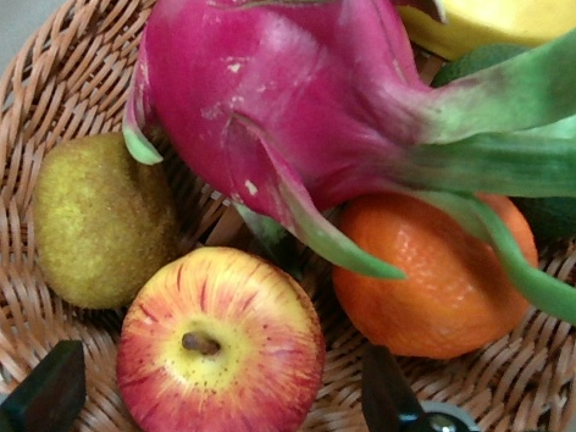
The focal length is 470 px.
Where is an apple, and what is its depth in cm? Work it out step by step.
Position in the image: (220, 356)
Edge pixels: (136, 298), (305, 417)
Size in pixels = sqrt((305 - 136)^2 + (417 - 298)^2) = 207 px
Physical size: about 6.7 cm
Depth = focal length * physical size / size in pixels = 470 * 6.7 / 207 = 15.2 cm
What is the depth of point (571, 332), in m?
0.166
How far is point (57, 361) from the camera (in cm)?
13.4
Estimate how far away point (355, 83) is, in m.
0.143
